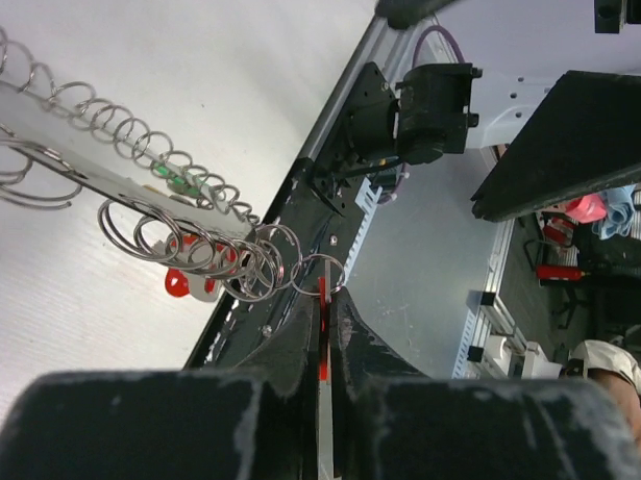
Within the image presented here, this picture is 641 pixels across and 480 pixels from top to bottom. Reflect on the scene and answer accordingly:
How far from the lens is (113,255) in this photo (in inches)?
11.48

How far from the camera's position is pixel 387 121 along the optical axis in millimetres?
427

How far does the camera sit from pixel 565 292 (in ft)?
13.08

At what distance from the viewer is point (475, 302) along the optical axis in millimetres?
768

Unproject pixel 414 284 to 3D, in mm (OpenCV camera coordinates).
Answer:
(139, 66, 598)

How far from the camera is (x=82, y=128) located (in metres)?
0.28

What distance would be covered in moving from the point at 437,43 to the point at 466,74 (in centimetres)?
33.5

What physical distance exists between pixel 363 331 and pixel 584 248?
3810 millimetres

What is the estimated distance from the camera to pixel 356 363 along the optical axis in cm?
7.7

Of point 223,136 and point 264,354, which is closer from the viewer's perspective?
point 264,354

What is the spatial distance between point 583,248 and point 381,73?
11.255 ft

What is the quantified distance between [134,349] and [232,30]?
282mm

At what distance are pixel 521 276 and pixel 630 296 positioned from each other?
109.3 centimetres

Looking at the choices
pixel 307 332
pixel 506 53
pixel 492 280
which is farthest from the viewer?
pixel 492 280

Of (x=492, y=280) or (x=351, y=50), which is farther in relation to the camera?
(x=492, y=280)

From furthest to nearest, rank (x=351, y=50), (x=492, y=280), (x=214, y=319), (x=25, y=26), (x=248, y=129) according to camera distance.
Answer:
(x=492, y=280) → (x=351, y=50) → (x=248, y=129) → (x=214, y=319) → (x=25, y=26)

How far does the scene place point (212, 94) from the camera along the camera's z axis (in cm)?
35.0

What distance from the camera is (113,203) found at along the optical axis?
29.1 centimetres

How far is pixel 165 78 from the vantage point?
12.55 inches

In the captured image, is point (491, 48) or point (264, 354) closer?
point (264, 354)

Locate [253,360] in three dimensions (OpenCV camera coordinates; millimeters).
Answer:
(-13, 24, 81)

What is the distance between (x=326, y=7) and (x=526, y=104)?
0.25 m

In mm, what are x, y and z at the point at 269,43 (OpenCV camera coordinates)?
(-50, -192, 395)
